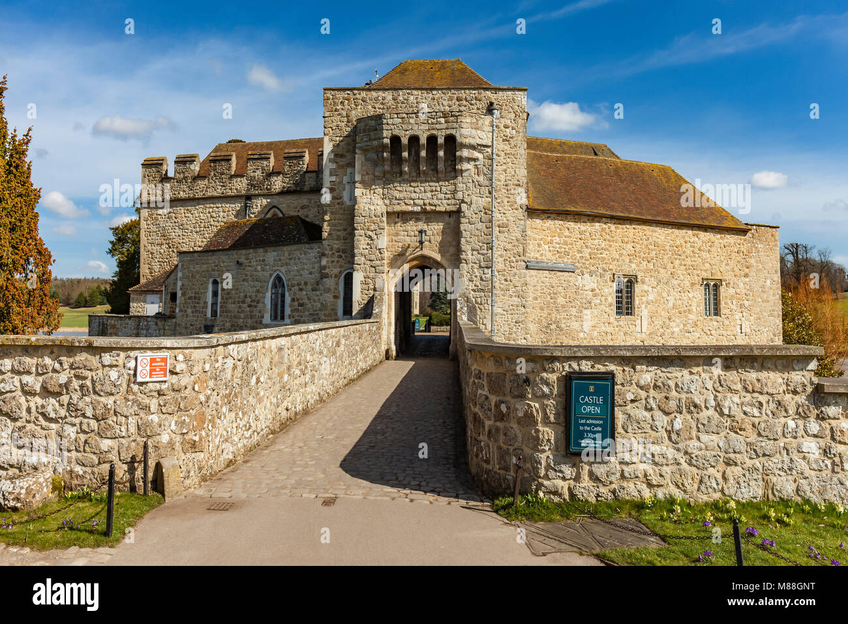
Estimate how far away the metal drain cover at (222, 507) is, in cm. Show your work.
Edges: (208, 506), (233, 506)
Real size ~ 25.5 cm
Apparent size = 233 - 208 = 25 px
Focal length ~ 510 px
Depth = focal length * real size / apparent size = 510 * 25.5 / 25 = 520.2 cm
